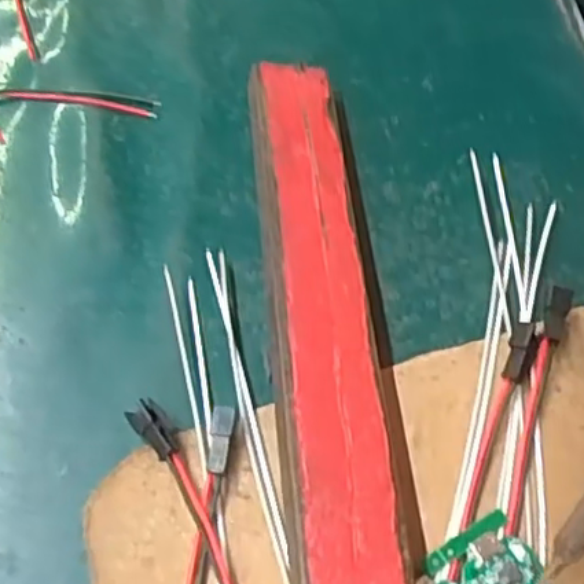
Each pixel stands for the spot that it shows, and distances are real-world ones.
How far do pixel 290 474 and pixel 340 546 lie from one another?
0.077 ft

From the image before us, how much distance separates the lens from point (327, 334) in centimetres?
24.0

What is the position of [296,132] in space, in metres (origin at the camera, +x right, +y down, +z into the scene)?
(0.001, -0.057, 0.282)

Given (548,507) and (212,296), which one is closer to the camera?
(548,507)

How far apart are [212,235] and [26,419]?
85 mm

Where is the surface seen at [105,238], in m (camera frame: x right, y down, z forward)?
(-0.065, -0.019, 0.280)

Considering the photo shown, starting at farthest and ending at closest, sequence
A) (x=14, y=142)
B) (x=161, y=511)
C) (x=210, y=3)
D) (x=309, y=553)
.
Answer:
(x=210, y=3) > (x=14, y=142) > (x=161, y=511) > (x=309, y=553)

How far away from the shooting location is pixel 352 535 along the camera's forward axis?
0.21 metres

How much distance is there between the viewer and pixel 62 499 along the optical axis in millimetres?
238

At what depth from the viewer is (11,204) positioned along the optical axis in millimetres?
285

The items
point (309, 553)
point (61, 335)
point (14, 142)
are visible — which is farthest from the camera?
point (14, 142)

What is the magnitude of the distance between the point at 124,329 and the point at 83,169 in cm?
6.7

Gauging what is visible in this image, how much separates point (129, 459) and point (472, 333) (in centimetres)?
11.5

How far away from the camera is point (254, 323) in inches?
10.51

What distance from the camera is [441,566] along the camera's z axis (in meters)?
0.23

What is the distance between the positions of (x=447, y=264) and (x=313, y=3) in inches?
5.43

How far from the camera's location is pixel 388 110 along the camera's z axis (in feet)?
1.03

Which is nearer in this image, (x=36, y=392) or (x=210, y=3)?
(x=36, y=392)

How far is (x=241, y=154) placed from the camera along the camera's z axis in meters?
0.30

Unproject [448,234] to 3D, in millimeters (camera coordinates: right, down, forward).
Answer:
(56, -21, 286)

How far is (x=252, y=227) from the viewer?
28.6cm

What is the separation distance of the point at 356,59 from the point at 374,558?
19.8 cm

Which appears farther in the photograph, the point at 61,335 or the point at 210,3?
the point at 210,3
